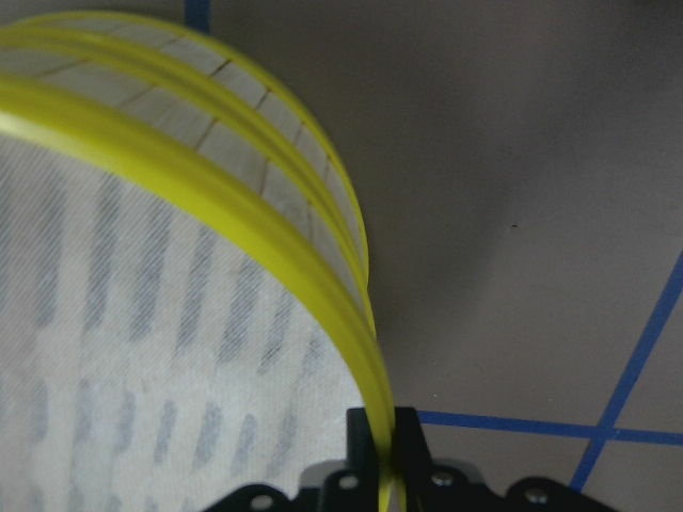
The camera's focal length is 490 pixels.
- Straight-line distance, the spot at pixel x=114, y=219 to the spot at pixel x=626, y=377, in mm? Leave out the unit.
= 279
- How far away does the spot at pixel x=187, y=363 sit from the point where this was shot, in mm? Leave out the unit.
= 178
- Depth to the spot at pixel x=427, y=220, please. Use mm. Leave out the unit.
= 238
